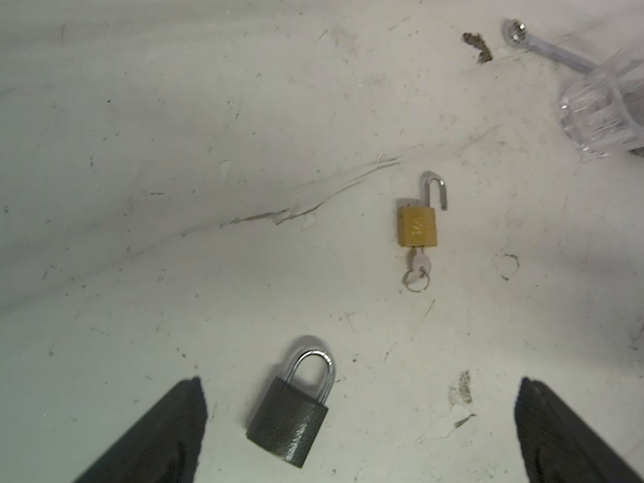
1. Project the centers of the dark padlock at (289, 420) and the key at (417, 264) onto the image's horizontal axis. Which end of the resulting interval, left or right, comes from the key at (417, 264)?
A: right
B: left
A
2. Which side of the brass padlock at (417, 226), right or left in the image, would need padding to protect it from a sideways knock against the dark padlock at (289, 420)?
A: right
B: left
B
